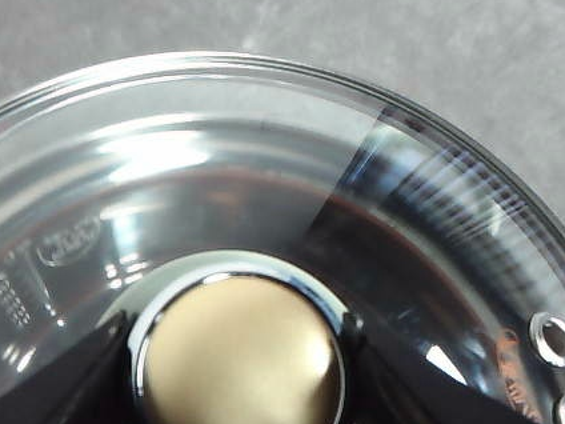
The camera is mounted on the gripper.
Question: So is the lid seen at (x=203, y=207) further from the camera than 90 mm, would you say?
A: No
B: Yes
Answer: B

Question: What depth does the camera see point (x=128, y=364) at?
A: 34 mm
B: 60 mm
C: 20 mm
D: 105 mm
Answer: D

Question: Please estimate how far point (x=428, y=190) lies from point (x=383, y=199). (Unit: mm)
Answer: 14 mm.

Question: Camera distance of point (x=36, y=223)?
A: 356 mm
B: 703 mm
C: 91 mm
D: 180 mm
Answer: D

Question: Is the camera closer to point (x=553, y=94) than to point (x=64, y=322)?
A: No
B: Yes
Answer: A

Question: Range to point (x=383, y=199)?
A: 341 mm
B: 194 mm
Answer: B

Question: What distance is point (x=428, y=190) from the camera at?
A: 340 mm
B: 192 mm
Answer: B

